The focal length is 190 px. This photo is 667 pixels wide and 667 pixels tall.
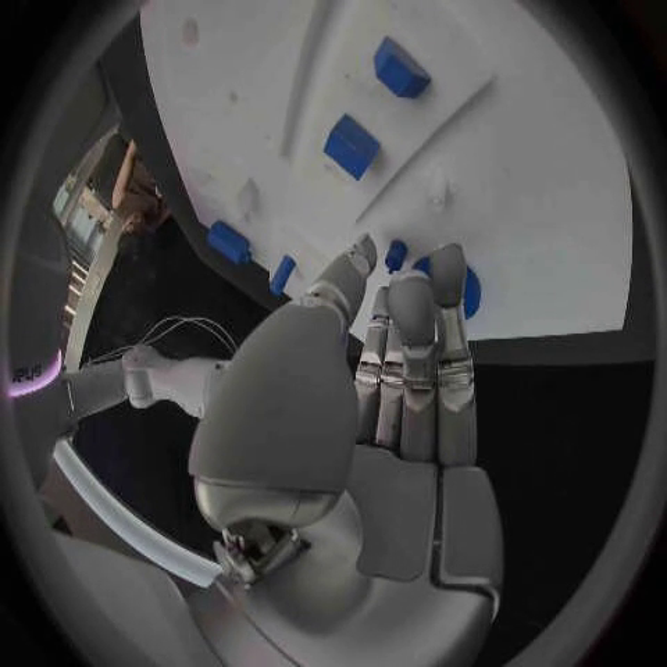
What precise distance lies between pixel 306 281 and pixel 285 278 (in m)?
0.042

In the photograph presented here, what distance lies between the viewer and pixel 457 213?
3.47 inches

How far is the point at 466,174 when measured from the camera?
68 mm

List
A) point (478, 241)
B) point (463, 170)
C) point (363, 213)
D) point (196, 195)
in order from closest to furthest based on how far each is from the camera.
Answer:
point (463, 170)
point (478, 241)
point (363, 213)
point (196, 195)

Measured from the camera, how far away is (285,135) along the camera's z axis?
8.8 centimetres

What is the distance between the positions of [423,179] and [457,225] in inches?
1.27

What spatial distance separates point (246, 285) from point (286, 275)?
14.85 inches

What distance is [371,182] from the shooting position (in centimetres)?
9.5

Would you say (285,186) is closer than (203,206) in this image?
Yes

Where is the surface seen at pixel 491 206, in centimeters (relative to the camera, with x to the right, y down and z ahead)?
(8.4, -5.6, 7.2)

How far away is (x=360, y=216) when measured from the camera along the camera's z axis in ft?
0.419

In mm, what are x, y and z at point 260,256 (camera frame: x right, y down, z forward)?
(-117, -97, 270)

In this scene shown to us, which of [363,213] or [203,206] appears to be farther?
[203,206]

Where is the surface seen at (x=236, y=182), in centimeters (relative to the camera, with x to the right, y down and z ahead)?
(-9.2, -11.3, 14.0)

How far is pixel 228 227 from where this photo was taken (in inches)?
9.02

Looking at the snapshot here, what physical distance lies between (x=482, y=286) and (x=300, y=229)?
16.6 centimetres

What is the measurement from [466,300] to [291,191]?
0.516ft

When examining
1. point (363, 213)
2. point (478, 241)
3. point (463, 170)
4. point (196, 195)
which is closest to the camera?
point (463, 170)

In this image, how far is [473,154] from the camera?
0.059m

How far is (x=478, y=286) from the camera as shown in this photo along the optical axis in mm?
115

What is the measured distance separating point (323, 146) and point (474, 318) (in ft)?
0.567

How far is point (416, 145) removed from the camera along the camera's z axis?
0.215ft

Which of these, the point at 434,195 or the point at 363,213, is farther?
the point at 363,213
